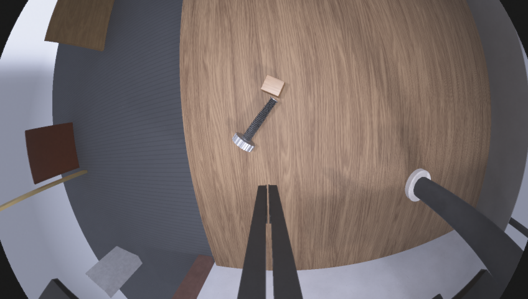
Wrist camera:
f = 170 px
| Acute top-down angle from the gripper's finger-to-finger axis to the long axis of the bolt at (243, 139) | 53° |
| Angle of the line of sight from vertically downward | 13° |
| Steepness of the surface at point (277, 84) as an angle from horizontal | 0° |
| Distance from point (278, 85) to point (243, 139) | 12cm |
